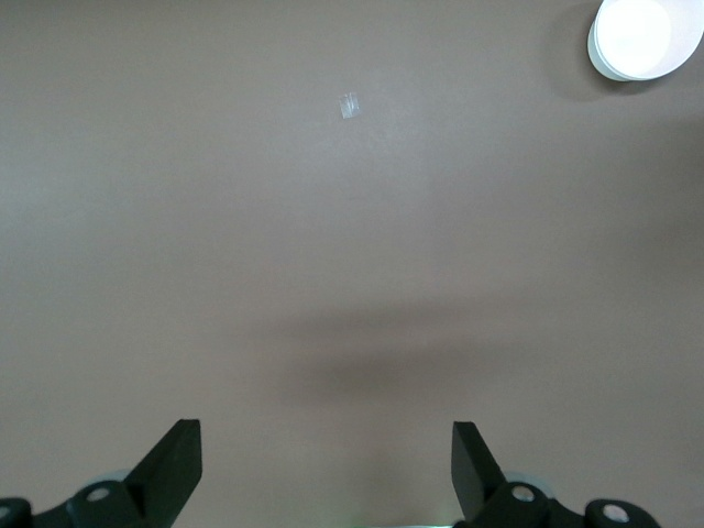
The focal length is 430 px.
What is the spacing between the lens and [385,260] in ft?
1.975

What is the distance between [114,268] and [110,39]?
1.056 ft

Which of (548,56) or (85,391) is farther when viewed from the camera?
(85,391)

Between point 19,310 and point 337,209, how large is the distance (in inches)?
20.63

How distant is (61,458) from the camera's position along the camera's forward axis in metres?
0.698

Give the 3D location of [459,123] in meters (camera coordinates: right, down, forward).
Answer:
(0.138, -0.193, 0.564)

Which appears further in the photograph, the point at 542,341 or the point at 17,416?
the point at 17,416

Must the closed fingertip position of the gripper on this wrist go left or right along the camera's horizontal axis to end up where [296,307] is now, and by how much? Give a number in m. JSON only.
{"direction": "left", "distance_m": 0.076}

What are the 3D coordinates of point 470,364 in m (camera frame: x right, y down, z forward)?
(0.166, 0.139, 0.617)

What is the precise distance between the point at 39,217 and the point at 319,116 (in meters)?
0.447

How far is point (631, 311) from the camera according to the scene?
0.587 meters

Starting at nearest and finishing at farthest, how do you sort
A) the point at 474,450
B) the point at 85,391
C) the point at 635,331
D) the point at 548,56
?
1. the point at 474,450
2. the point at 548,56
3. the point at 635,331
4. the point at 85,391

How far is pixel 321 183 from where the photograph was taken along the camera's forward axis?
59.1cm

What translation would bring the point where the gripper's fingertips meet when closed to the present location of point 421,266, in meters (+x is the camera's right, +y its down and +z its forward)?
(0.103, -0.065, 0.435)

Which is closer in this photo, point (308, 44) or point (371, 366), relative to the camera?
point (308, 44)

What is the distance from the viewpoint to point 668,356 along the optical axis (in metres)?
0.593

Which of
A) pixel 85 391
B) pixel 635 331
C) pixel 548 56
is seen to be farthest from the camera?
pixel 85 391

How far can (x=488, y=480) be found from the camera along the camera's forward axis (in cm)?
11.4

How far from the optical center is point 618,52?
1.679 feet

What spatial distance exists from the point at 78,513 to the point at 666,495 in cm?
79.5

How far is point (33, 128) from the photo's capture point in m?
0.610

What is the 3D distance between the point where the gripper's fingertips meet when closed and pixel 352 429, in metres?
0.519

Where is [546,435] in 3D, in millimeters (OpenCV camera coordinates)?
(282, 246, 625)

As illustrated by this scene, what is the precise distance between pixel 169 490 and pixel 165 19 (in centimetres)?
63.3

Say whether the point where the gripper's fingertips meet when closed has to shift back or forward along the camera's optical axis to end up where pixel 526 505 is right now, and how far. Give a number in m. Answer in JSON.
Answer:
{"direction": "back", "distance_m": 0.065}

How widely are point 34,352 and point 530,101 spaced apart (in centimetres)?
82.4

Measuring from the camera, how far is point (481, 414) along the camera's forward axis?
628 millimetres
